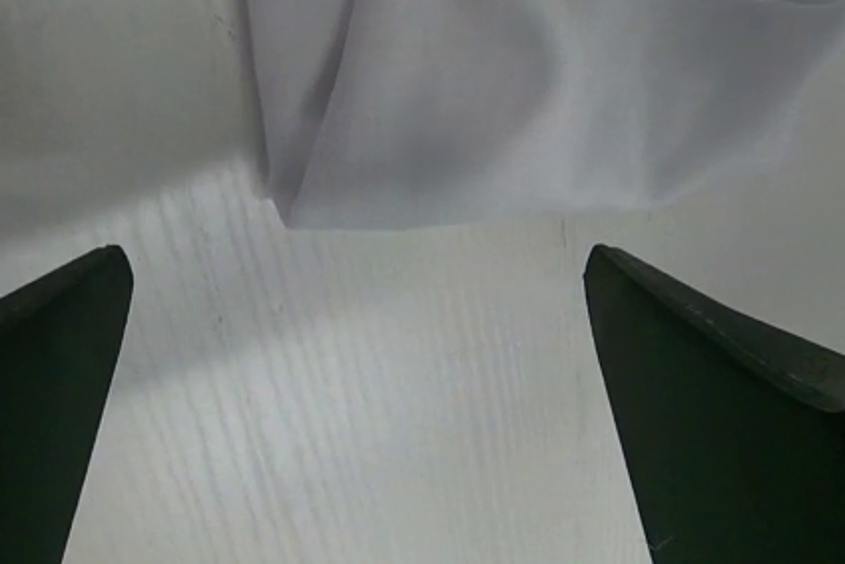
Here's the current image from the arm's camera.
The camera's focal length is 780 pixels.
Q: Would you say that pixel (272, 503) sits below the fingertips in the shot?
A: yes
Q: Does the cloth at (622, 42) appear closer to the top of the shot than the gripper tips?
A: yes
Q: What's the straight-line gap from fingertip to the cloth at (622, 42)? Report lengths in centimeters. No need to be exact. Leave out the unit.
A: 10
